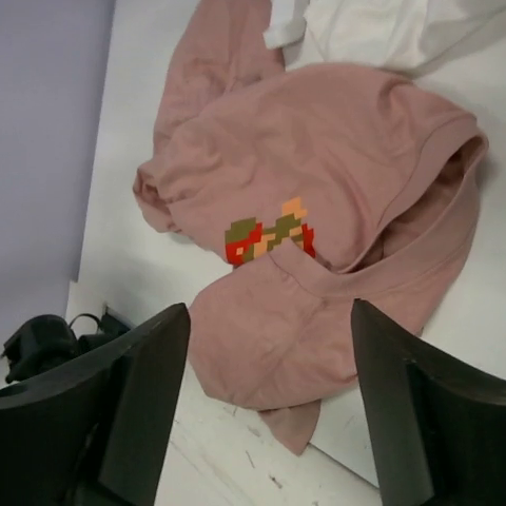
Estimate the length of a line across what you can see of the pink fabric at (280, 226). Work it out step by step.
True span ~ 29.0 cm
Edges: (198, 377), (368, 67)
Apparent span = sqrt((368 - 198)**2 + (377 - 67)**2) = 354 px
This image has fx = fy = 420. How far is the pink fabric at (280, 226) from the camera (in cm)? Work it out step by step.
Depth = focal length * true span / apparent span = 420 * 29.0 / 354 = 34.4 cm
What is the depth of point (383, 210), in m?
0.305
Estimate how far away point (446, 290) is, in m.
0.276
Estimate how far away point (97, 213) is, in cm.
75.7
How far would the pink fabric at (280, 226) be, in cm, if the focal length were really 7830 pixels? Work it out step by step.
Depth = focal length * true span / apparent span = 7830 * 29.0 / 354 = 641.4 cm
